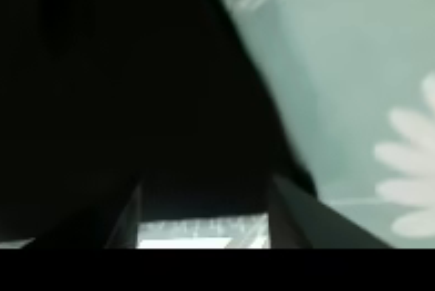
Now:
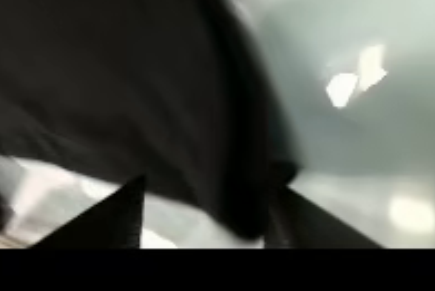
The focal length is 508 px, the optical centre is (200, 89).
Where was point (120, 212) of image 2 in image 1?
on the gripper
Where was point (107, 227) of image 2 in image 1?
on the gripper
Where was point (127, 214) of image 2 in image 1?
on the gripper
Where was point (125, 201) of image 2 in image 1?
on the gripper
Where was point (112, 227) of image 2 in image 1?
on the gripper
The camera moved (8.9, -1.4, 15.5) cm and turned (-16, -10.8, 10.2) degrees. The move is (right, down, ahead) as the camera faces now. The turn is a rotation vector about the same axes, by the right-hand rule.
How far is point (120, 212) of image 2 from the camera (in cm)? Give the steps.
In image 1: it moves with the camera, so can't triangulate
Depth by eye ~ 15.4 cm
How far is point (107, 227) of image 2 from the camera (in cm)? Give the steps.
In image 1: it moves with the camera, so can't triangulate
Depth by eye ~ 14.1 cm
